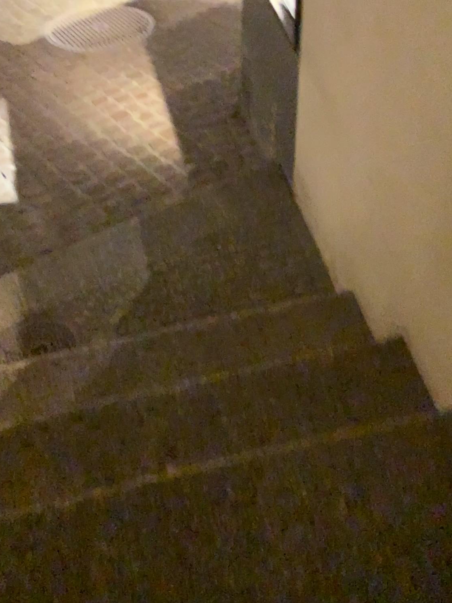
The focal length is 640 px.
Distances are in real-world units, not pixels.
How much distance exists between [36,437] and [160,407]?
1.03 feet

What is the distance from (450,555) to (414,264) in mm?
653

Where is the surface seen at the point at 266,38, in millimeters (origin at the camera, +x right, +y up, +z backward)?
(176, 1138, -2705)

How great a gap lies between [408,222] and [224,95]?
7.65 ft

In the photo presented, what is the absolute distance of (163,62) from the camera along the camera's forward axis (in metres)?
3.89

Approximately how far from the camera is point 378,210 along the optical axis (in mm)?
1717

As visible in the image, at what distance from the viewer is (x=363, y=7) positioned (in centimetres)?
152

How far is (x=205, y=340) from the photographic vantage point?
6.83 ft

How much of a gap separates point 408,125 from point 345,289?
89 cm

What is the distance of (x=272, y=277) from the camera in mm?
2352

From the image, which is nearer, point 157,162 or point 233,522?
point 233,522

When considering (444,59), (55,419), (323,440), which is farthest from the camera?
(55,419)

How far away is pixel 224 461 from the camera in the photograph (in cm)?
141

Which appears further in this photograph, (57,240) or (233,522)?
(57,240)

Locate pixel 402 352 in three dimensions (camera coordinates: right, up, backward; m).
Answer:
(0.46, -0.13, -1.67)

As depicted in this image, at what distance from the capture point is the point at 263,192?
2.74 metres

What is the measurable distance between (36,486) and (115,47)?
10.9ft

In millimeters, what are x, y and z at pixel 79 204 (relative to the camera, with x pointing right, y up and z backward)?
(-668, 440, -2873)

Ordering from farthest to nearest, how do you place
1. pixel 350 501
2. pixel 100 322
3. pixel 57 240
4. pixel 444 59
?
pixel 57 240 → pixel 100 322 → pixel 350 501 → pixel 444 59

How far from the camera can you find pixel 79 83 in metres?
3.71

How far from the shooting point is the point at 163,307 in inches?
90.3

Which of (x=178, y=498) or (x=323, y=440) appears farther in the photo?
(x=323, y=440)

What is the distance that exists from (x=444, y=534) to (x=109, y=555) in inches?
24.0
